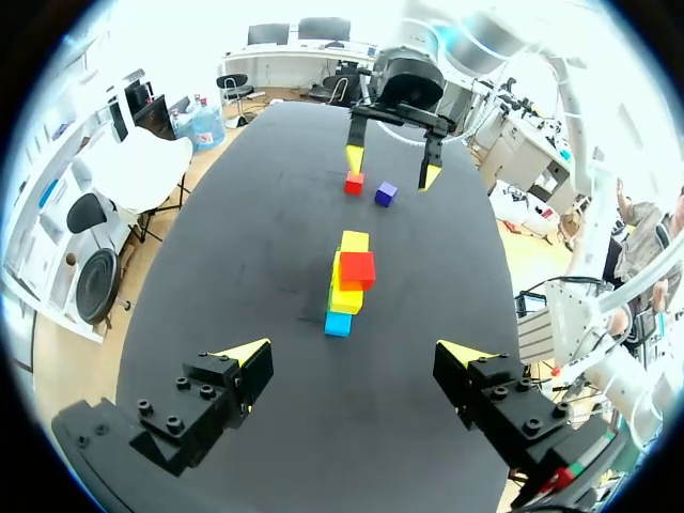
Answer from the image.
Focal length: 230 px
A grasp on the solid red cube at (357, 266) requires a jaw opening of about 3 centimeters.
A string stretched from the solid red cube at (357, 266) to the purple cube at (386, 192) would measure 23 centimeters.
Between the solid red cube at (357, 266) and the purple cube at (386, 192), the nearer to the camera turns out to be the solid red cube.
